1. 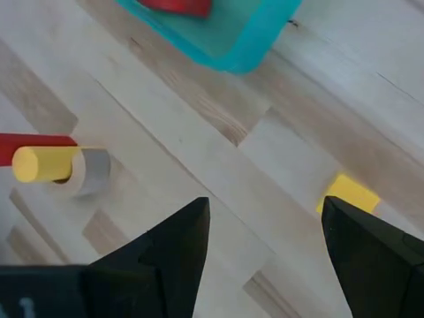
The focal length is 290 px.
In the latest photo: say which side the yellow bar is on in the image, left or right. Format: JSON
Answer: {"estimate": "left"}
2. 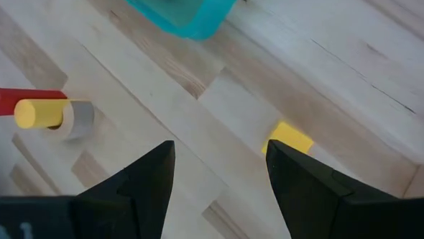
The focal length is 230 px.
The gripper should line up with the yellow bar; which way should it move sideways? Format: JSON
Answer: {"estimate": "left"}
